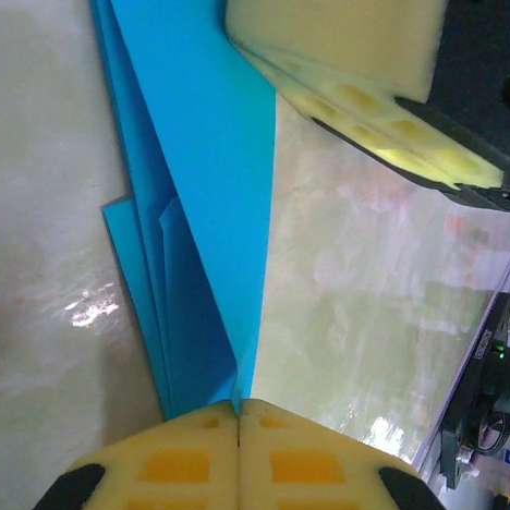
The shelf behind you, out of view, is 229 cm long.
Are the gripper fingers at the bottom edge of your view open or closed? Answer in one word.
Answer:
Closed
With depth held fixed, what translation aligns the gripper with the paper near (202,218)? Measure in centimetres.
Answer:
0.7 to the left, 4.0 up
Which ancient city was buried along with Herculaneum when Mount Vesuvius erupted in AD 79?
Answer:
Pompeii was buried along with Herculaneum in that eruption.
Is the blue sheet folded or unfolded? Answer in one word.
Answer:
Folded
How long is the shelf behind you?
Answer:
The shelf behind me is 229 cm long.
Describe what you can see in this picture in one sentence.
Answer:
Yellow gripper fingers meet at the edge of a folded blue sheet on a shiny, marble-patterned surface, with another yellow and black gripper at the upper right.
